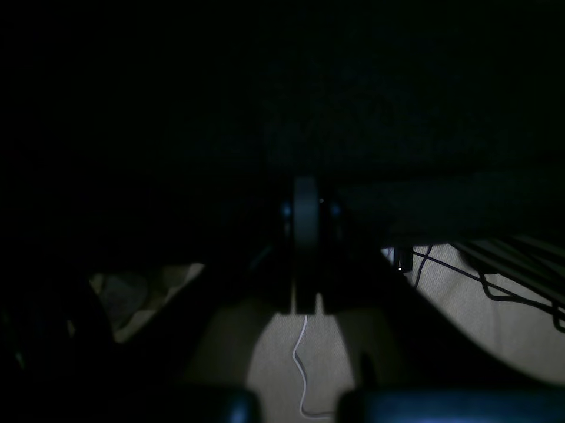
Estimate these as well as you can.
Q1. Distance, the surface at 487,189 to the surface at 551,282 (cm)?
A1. 26.8 cm or so.

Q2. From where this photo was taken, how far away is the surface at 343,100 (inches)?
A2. Around 4.2 in.

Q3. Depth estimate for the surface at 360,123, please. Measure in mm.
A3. 109 mm from the camera.

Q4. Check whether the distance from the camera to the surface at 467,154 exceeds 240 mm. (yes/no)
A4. No

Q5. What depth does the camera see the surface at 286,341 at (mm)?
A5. 880 mm, roughly.

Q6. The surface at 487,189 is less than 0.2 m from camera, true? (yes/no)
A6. Yes

